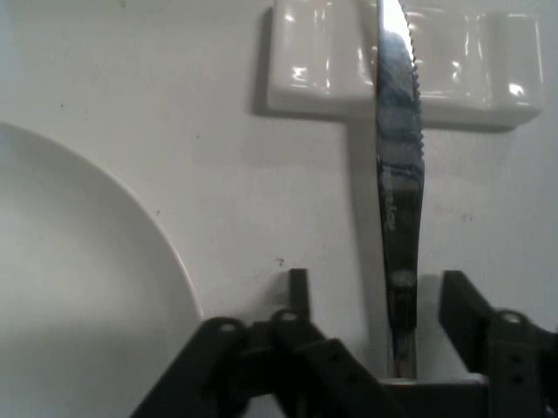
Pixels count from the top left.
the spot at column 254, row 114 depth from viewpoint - 20 centimeters
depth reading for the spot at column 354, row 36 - 19 centimeters
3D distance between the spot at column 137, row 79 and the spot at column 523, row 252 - 16 centimeters
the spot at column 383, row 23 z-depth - 19 centimeters
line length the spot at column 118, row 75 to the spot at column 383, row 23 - 10 centimeters
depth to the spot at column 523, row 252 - 21 centimeters
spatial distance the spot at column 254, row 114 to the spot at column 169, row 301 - 8 centimeters
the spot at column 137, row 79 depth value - 20 centimeters
